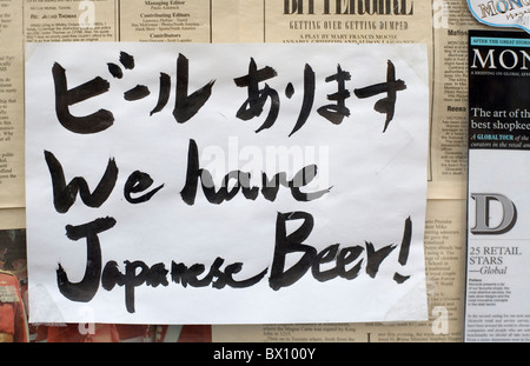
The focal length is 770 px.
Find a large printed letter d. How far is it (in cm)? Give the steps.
Location: (485, 214)
Endpoints: (471, 197), (514, 225)
Size in pixels = sqrt((514 - 471)**2 + (225 - 197)**2) = 51 px
Real size ~ 3.8 cm
Distance = focal length * real size / size in pixels = 770 * 3.8 / 51 = 57.4 cm
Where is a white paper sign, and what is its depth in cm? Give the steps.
Location: (227, 181)
Endpoints: (30, 181), (425, 185)
Size in pixels = sqrt((425 - 30)**2 + (185 - 181)**2) = 395 px
Real size ~ 29.0 cm
Distance = focal length * real size / size in pixels = 770 * 29.0 / 395 = 56.5 cm
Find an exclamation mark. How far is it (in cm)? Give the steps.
Location: (404, 251)
Endpoints: (399, 283), (409, 217)
Size in pixels = sqrt((409 - 399)**2 + (283 - 217)**2) = 67 px
Real size ~ 4.9 cm
Distance = focal length * real size / size in pixels = 770 * 4.9 / 67 = 56.3 cm
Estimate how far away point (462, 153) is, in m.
0.574
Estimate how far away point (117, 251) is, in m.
0.565
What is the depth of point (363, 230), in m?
0.567
